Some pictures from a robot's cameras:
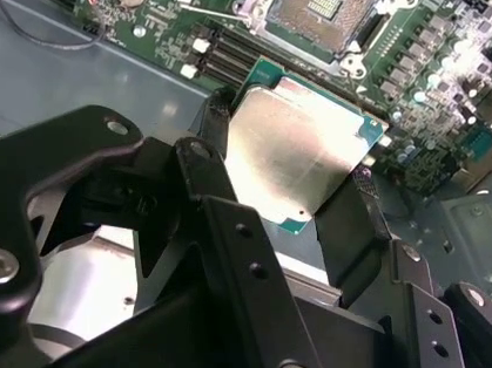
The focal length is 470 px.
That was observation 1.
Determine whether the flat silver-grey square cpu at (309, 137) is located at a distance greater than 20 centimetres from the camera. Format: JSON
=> {"answer": false}
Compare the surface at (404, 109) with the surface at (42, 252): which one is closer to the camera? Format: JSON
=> {"answer": "surface at (42, 252)"}
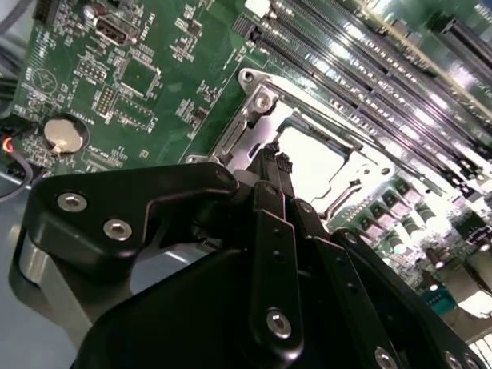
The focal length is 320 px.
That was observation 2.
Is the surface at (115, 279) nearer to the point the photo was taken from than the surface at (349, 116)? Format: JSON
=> {"answer": true}
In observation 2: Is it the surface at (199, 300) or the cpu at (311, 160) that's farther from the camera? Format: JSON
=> {"answer": "cpu at (311, 160)"}
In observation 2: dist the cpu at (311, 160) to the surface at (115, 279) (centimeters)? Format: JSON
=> {"answer_cm": 12.3}
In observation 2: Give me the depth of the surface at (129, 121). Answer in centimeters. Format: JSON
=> {"answer_cm": 16.9}
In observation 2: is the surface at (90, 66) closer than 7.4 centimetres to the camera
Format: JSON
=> {"answer": false}
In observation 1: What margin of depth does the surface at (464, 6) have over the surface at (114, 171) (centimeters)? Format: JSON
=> {"answer_cm": 19.2}
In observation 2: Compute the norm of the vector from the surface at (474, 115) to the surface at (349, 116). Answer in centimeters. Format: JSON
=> {"answer_cm": 6.5}
